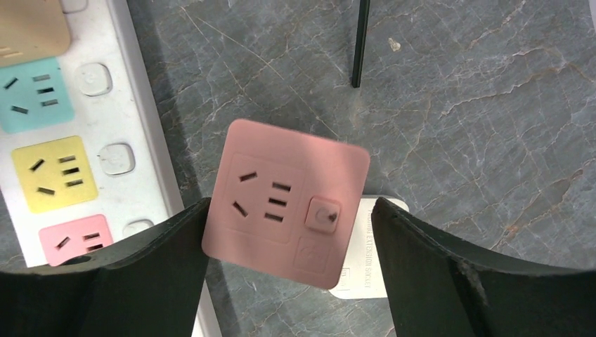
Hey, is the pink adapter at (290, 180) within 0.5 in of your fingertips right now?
nope

